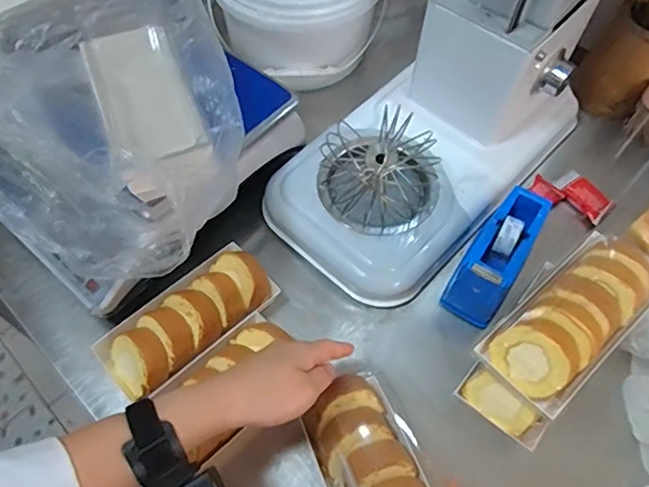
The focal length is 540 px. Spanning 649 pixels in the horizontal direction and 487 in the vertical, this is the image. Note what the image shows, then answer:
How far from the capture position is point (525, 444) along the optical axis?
52.1 centimetres

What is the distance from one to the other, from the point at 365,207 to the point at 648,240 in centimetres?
28.5

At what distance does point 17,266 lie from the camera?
627 millimetres

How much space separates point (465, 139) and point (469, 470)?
1.245 feet

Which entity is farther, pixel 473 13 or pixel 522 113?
pixel 522 113

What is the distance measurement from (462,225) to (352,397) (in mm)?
240

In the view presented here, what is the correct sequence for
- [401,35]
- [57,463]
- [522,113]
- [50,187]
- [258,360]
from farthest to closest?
[401,35]
[522,113]
[50,187]
[258,360]
[57,463]

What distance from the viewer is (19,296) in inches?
23.73

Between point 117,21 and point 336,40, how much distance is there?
0.283 m

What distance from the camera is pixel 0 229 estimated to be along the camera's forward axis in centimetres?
64.2

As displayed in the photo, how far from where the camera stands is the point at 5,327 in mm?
1359

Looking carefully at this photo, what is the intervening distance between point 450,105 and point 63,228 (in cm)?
48.9

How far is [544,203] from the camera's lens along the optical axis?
582 millimetres

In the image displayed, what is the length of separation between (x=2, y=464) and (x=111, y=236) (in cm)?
22.1

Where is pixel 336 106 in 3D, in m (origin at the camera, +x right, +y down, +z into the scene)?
(0.017, -0.208, 0.829)

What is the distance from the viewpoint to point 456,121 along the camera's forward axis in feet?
2.358

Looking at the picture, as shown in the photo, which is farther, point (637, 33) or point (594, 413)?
point (637, 33)

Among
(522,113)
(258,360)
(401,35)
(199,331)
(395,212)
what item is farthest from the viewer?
(401,35)

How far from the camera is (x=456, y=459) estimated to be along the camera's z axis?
55.8cm

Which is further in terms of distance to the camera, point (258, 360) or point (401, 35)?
point (401, 35)

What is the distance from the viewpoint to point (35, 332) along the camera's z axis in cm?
58.8

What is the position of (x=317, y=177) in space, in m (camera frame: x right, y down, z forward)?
(-0.008, -0.078, 0.641)

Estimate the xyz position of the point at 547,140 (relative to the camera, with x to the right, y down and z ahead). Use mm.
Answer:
(278, -129, 697)
